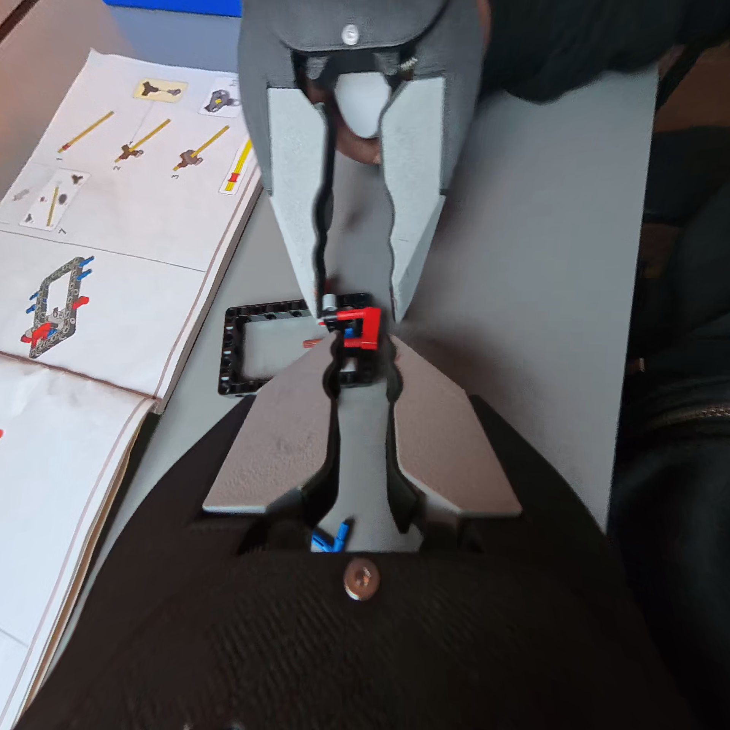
Which of the two, the open instruction booklet at [99, 276] or the spot at [700, 404], is further from the camera?
open instruction booklet at [99, 276]
how far away is the spot at [263, 531] from the camera in this shot
[cm] Digits only.
6.3
What's the camera depth reading for the spot at [54, 509] (cm)? Digits only.
16.4
Along the viewing direction, how far away is the spot at [382, 347] (cm)? Digits only.
18.1
Find the distance between the spot at [145, 257] and the camera. [cm] Digits only.
20.7
